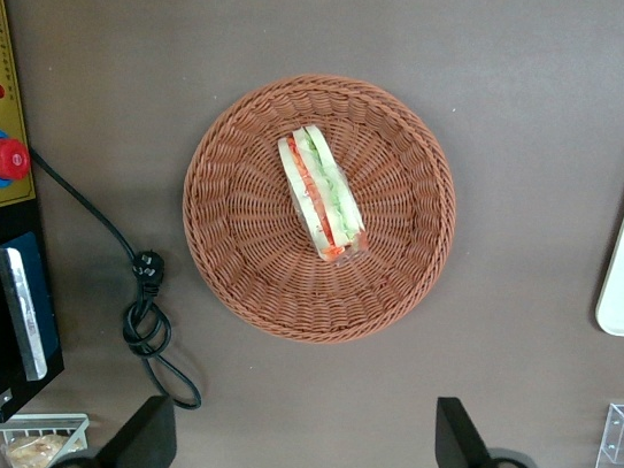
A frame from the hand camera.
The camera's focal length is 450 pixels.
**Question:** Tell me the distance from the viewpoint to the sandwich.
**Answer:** 16.9 inches

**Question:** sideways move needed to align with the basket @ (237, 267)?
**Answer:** Left by 4.3 inches

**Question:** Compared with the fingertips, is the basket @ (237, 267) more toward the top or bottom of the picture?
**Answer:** Top

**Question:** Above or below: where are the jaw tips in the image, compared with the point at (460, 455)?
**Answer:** Above

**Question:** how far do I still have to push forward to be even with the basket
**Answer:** 14.5 inches

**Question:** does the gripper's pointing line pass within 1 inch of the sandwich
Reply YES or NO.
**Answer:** NO

